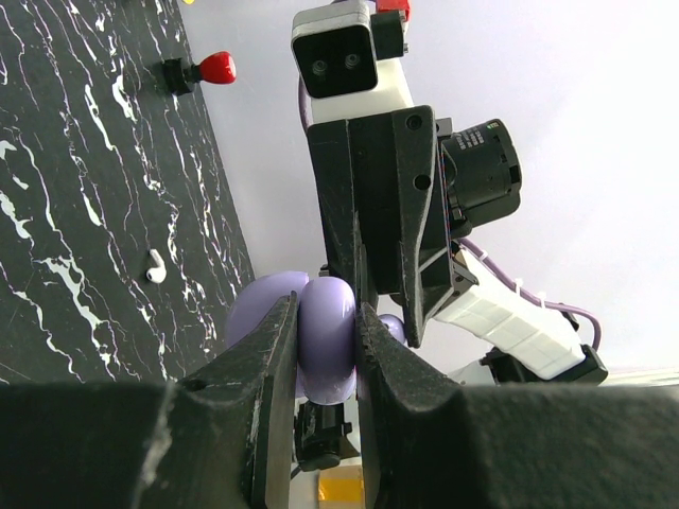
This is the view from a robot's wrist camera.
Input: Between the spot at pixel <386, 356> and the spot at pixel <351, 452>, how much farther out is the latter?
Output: about 44.2 cm
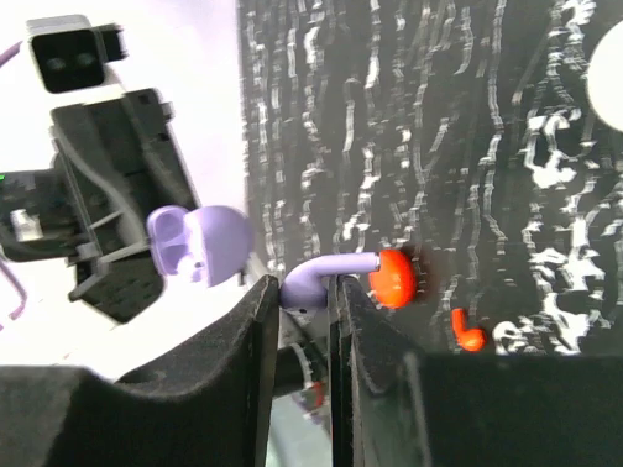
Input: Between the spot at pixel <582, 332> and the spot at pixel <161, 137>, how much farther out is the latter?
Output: about 5.7 cm
